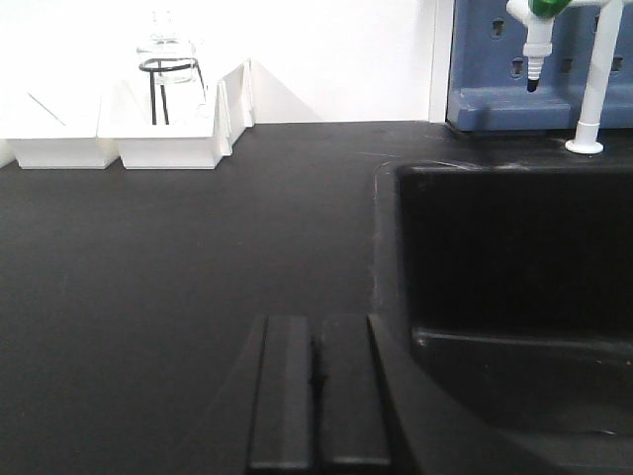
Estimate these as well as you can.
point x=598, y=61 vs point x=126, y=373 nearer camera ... point x=126, y=373
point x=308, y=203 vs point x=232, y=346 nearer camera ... point x=232, y=346
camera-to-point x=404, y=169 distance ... 0.602 metres
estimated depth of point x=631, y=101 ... 0.635 metres
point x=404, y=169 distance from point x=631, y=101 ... 0.314 metres
